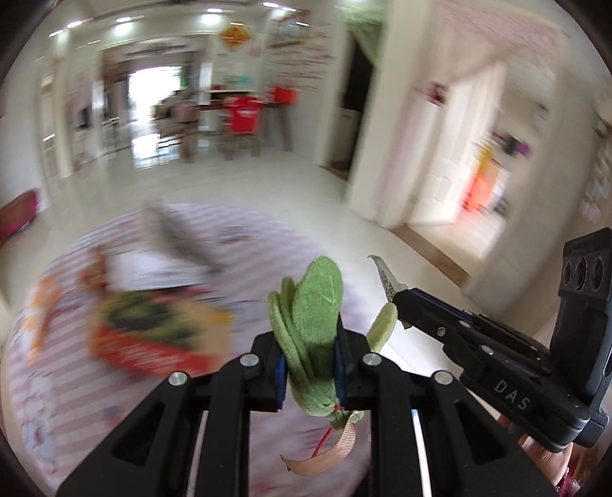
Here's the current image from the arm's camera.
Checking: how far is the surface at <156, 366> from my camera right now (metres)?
Approximately 0.160 metres
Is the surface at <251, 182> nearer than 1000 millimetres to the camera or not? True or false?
False
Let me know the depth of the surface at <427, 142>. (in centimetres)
Approximately 143.8 centimetres
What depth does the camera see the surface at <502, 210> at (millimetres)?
Approximately 3137 millimetres
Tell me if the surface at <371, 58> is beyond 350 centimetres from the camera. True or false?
False
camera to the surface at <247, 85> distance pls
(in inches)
Approximately 133.9 inches
